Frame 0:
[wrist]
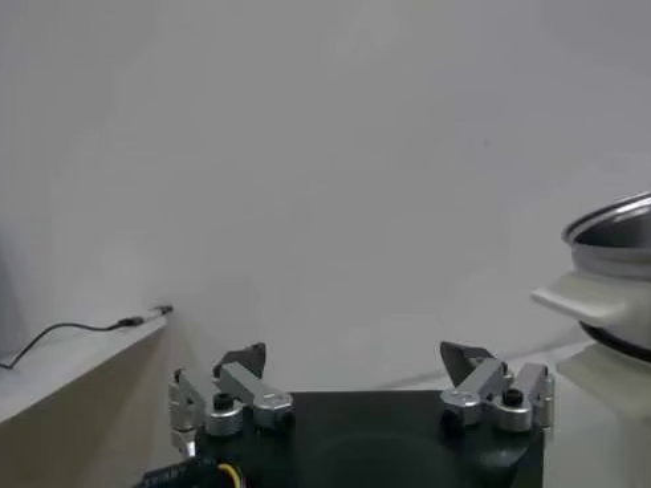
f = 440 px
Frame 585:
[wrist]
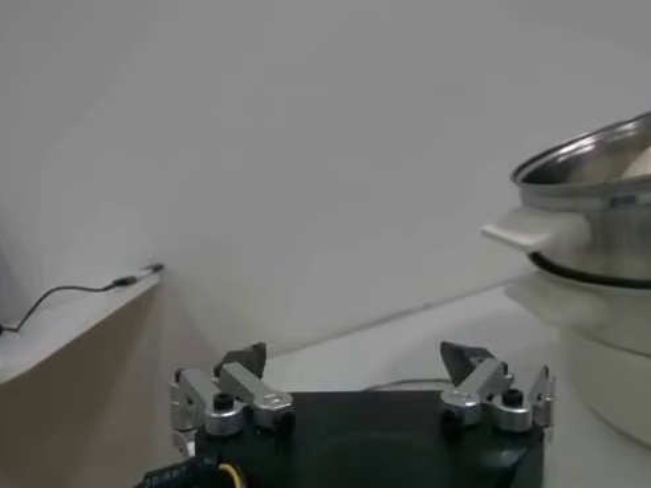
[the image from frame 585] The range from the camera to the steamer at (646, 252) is 262 mm.
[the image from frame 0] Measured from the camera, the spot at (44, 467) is 771 mm away.
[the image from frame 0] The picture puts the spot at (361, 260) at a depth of 665 mm.
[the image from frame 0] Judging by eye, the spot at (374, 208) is 654 mm from the camera.
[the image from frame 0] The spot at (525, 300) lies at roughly 645 mm from the camera.
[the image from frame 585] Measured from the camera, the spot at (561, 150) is 450 mm away.
